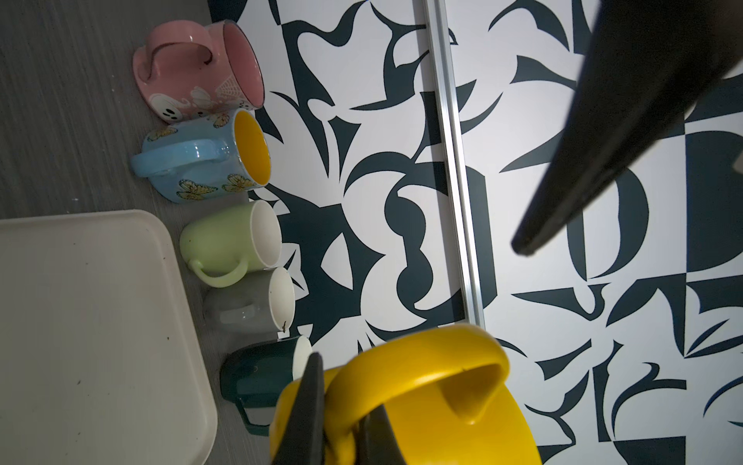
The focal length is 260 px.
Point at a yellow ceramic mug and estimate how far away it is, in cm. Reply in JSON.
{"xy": [230, 243], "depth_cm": 30.1}
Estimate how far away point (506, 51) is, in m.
0.47
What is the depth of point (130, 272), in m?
0.26
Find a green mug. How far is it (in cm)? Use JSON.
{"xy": [259, 369], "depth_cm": 34.1}
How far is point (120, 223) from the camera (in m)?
0.25
